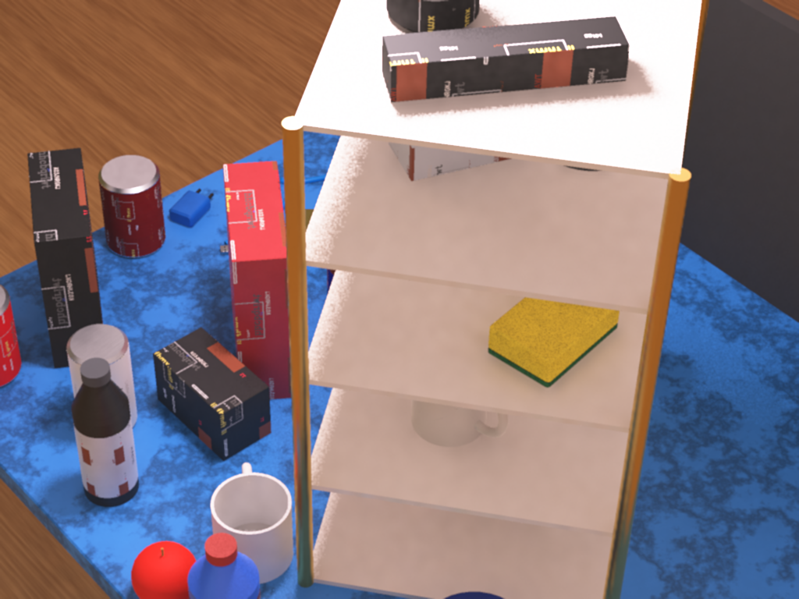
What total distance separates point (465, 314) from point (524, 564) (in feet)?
1.007

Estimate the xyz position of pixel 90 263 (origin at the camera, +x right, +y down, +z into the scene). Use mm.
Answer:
(-341, -40, 1923)

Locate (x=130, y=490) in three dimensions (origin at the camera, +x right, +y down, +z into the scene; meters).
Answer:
(-0.288, 0.205, 1.867)

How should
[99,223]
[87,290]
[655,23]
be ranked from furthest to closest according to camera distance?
[99,223]
[87,290]
[655,23]

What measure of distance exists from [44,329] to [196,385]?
268 millimetres

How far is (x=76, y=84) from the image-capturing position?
12.225 ft

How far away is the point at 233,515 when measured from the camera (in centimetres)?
183.1

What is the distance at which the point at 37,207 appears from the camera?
6.332 feet

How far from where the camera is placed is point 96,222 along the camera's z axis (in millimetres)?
3392

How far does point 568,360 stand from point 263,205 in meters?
0.463

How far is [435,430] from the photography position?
5.654 ft

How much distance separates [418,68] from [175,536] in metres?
0.665

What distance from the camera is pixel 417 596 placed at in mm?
1780

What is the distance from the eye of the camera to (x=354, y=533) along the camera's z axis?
1.839 metres

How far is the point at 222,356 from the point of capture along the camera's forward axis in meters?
1.934

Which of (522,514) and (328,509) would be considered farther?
(328,509)

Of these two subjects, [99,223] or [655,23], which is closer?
[655,23]
